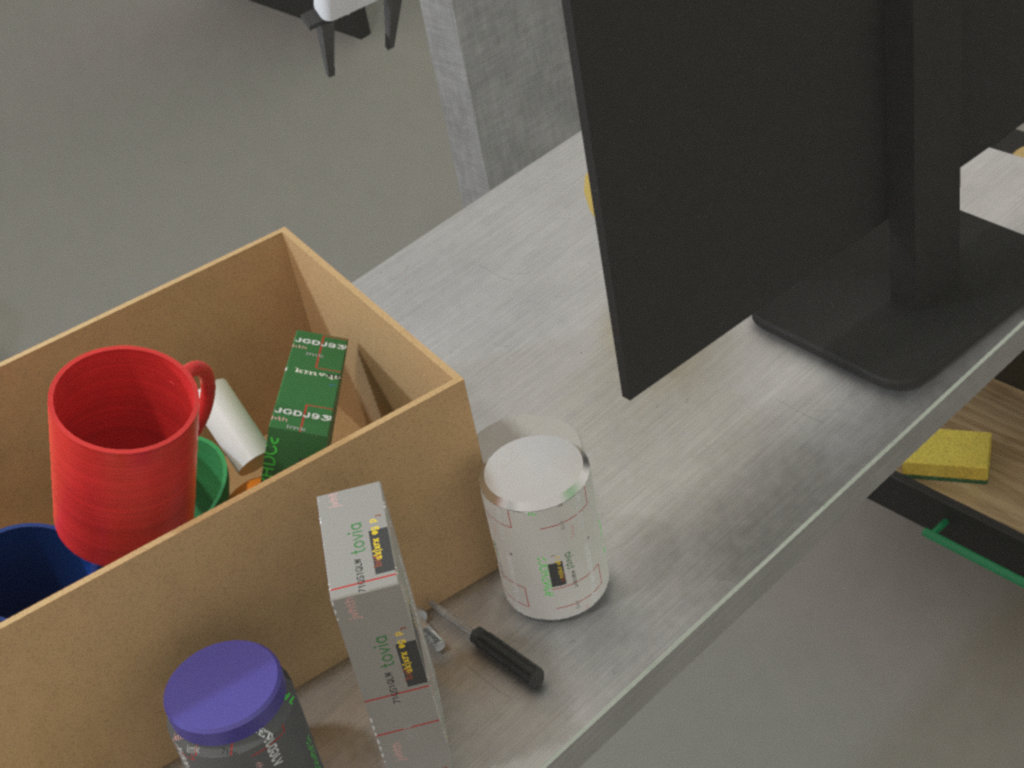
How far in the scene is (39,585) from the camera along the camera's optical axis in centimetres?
108.8

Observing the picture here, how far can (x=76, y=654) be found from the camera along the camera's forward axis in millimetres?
983

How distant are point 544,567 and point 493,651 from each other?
67 mm

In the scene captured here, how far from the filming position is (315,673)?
110.4 centimetres

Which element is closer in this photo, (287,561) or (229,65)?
(287,561)

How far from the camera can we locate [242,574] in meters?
1.03

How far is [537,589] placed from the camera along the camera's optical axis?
1088 mm

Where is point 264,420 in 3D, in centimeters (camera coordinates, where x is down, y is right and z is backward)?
(2.9, -19.9, -130.8)

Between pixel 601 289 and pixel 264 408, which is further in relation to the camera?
pixel 601 289

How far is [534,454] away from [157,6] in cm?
327.2

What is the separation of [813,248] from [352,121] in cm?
233.3

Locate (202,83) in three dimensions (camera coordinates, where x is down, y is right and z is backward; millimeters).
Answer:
(-682, -703, -3686)

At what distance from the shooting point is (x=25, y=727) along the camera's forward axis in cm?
98.6

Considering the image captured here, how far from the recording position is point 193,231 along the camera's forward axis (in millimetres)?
3186

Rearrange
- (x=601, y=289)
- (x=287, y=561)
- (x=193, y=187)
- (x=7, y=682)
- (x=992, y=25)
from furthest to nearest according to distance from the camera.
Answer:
(x=193, y=187), (x=601, y=289), (x=992, y=25), (x=287, y=561), (x=7, y=682)

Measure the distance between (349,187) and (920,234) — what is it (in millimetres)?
2087

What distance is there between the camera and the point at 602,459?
4.038 ft
